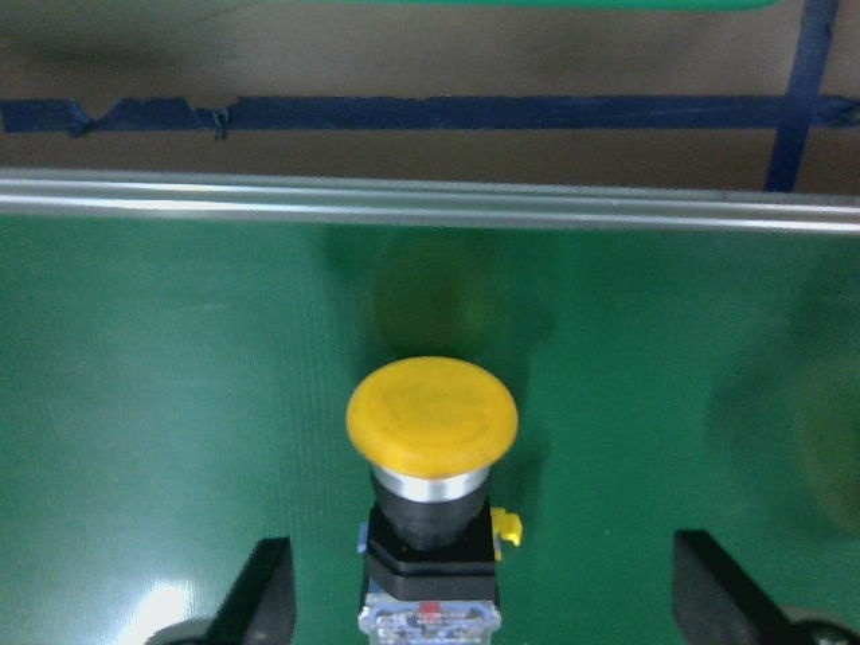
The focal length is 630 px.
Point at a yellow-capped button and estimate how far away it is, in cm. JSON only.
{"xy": [427, 417], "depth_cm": 14.4}
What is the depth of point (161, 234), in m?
0.141
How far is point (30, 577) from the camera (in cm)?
19.1
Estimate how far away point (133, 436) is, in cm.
16.8
